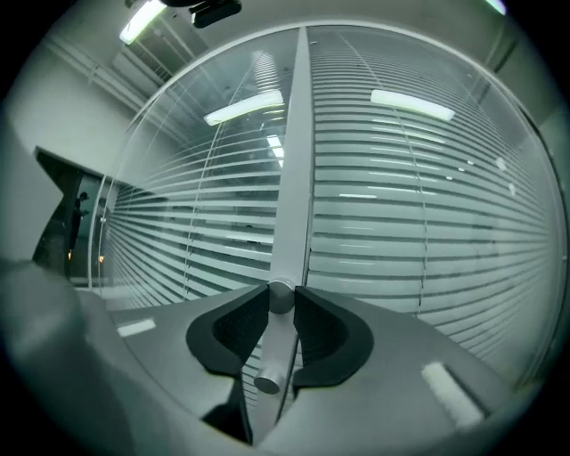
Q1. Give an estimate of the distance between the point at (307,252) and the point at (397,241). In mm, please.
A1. 100 mm.

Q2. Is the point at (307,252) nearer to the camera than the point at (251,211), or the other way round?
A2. The point at (307,252).

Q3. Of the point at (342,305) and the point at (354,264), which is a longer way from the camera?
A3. The point at (354,264).

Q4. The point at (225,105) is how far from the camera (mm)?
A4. 240 mm.

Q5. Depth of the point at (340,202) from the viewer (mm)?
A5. 141 mm.

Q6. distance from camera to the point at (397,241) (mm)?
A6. 120 mm.

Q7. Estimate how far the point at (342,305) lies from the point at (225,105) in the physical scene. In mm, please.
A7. 413 mm.

